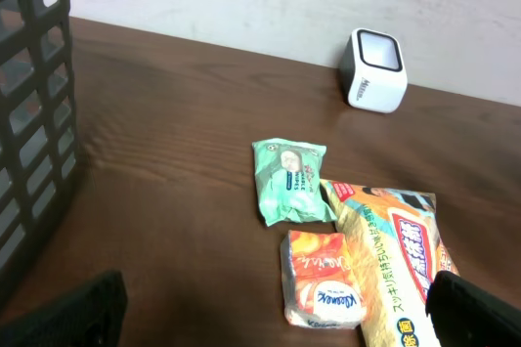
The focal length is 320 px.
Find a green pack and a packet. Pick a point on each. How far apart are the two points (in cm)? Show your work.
Green pack: pixel (288, 160), depth ≈ 31.7 cm
Packet: pixel (386, 216), depth ≈ 26.4 cm
Gap across the image ≈ 9.3 cm
Depth gap = 31.7 − 26.4 = 5.3 cm
Total distance = √(gap across the image² + depth gap²) = √(9.3² + 5.3²) = 10.7 cm
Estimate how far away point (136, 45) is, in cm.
48.1
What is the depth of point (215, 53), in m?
0.528
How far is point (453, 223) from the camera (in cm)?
36.2
